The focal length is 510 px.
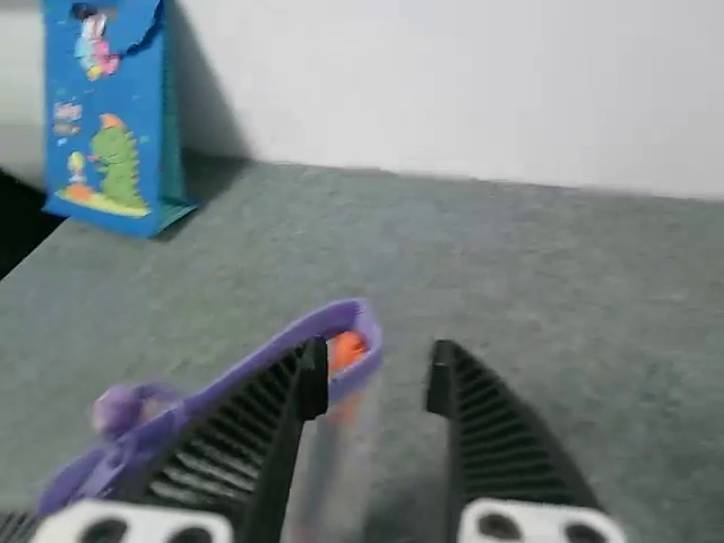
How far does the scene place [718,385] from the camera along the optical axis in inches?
12.56

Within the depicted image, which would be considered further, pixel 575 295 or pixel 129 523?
pixel 575 295

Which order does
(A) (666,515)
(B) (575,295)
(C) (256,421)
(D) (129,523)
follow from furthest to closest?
1. (B) (575,295)
2. (A) (666,515)
3. (C) (256,421)
4. (D) (129,523)

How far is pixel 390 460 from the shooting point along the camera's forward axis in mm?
331

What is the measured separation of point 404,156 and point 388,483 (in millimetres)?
320

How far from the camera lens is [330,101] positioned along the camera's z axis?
0.509 metres

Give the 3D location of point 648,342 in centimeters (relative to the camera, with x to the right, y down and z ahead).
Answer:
(20.0, 5.2, 35.1)

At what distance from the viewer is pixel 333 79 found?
492 mm

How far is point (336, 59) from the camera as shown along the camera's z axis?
1.560 feet

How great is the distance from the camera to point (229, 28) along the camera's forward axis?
0.493m

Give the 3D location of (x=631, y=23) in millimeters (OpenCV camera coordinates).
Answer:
(192, -169, 357)

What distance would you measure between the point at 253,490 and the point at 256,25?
48.2 centimetres

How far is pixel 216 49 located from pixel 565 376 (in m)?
0.437

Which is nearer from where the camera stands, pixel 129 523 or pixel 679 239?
pixel 129 523

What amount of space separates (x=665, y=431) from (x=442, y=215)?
0.246 meters

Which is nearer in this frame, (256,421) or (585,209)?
(256,421)

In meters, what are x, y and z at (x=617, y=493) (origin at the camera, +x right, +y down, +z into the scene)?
(0.151, 0.131, 0.296)

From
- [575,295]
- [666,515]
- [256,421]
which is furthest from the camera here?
[575,295]

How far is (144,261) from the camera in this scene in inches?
19.84

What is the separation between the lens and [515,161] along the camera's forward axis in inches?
18.84

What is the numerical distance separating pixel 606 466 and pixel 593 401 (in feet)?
0.141

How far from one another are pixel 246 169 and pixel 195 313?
208 mm

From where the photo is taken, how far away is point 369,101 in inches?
19.45
